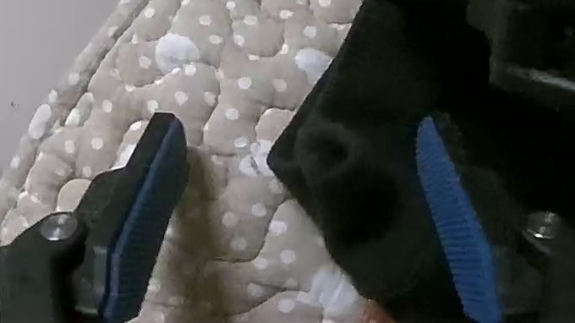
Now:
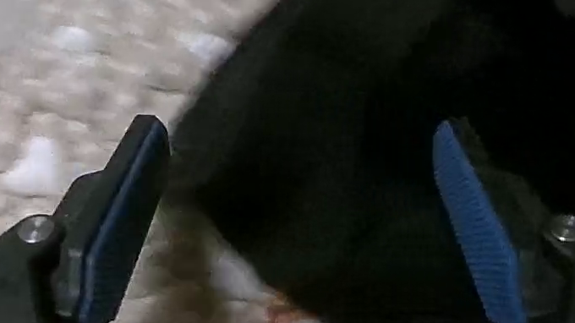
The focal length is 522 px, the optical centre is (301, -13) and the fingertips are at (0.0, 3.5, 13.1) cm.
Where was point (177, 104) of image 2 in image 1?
[281, 119]
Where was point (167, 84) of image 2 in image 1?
[272, 99]
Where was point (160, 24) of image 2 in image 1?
[266, 37]
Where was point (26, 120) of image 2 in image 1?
[125, 128]
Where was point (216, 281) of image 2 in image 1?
[309, 298]
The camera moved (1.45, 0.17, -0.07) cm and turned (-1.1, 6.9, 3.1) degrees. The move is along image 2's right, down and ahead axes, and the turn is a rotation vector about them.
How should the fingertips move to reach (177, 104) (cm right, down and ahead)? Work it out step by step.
In image 1: (281, 119)
Lens distortion: too large to triangulate
Estimated depth ≈ 13.6 cm
Right of the camera ≈ -3.4 cm
Down from the camera ≈ 3.2 cm
From the fingertips = (right, down, depth) - fingertips = (-3.4, 3.2, 13.6) - (0.0, 3.5, 13.1) = (-3.4, -0.3, 0.5) cm
Between the fingers? maybe
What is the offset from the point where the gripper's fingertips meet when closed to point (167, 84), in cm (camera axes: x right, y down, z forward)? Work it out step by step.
In image 1: (272, 99)
Lens distortion: too large to triangulate
Estimated depth ≈ 13.8 cm
Right of the camera ≈ -3.7 cm
Down from the camera ≈ 2.7 cm
From the fingertips = (right, down, depth) - fingertips = (-3.7, 2.7, 13.8) - (0.0, 3.5, 13.1) = (-3.7, -0.8, 0.7) cm
Between the fingers? maybe
